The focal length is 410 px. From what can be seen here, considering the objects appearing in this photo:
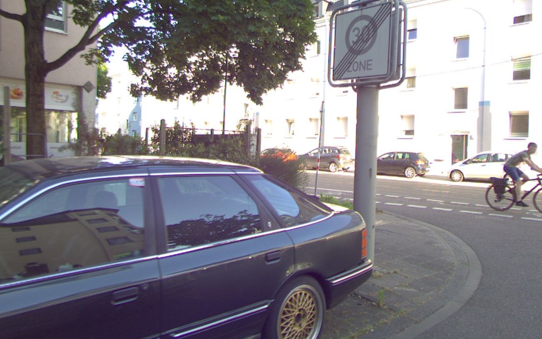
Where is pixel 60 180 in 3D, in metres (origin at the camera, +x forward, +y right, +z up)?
(2.14, -1.09, -0.05)

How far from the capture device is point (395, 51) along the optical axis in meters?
4.94

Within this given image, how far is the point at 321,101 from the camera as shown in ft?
37.2

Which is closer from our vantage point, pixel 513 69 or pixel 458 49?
pixel 513 69

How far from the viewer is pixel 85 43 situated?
813 centimetres

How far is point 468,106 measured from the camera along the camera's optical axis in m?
25.1

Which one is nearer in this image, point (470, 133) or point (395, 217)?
point (395, 217)

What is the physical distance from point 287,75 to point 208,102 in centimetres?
3452

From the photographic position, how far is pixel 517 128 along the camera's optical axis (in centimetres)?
2709

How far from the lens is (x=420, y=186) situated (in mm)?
16340

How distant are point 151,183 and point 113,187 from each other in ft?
0.72

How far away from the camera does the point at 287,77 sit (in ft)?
30.2

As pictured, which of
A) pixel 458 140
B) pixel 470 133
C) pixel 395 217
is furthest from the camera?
pixel 458 140

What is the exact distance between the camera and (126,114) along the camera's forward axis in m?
66.9

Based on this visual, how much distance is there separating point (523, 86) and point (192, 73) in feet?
64.7

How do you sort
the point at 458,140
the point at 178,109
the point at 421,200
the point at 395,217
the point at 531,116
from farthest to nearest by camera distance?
the point at 178,109
the point at 458,140
the point at 531,116
the point at 421,200
the point at 395,217

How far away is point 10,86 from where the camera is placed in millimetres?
5073

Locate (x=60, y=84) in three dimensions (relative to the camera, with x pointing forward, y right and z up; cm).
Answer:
(1355, -699, 273)

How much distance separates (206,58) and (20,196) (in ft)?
31.9

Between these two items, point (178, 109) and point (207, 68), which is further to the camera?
point (178, 109)

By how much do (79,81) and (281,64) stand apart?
8.65 m

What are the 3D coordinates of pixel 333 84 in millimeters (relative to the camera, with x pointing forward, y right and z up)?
(5225, 797, 1050)

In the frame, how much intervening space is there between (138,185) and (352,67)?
347 centimetres
